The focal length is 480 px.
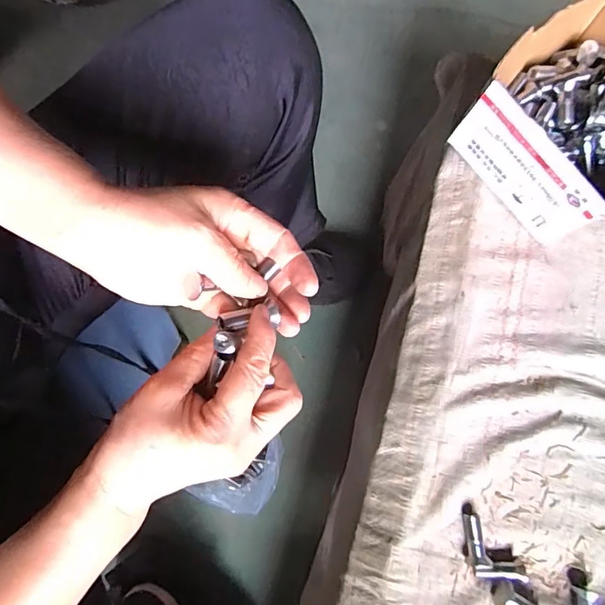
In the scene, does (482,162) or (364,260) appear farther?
(364,260)

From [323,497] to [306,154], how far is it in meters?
0.45

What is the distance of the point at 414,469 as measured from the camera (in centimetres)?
38.3

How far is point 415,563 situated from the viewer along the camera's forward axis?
1.205 feet

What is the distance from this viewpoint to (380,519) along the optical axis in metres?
0.39

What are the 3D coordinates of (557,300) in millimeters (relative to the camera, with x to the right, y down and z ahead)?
(215, -1, 433)

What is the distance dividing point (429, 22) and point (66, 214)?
863 mm

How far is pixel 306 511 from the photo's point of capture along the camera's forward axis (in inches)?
25.48

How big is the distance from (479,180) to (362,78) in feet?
1.57

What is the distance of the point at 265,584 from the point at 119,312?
41.0 centimetres

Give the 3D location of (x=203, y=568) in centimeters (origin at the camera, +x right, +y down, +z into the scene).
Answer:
(-13.4, 35.8, 62.7)

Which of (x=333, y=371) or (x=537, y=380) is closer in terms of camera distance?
(x=537, y=380)

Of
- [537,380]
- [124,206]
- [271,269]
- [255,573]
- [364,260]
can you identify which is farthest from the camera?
[364,260]

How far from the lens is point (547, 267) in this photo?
440 mm

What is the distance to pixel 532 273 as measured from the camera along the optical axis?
435mm

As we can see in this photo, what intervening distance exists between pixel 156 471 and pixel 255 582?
481 mm

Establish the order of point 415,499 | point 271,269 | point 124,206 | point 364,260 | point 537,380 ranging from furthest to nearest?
point 364,260
point 537,380
point 415,499
point 271,269
point 124,206

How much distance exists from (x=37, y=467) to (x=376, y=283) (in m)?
0.49

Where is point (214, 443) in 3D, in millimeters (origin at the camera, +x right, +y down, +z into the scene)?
(-43, 68, 227)

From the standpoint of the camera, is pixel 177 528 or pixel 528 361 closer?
pixel 528 361

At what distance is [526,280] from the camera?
43.3 centimetres

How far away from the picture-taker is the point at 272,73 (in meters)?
0.33

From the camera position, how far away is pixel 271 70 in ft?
1.08
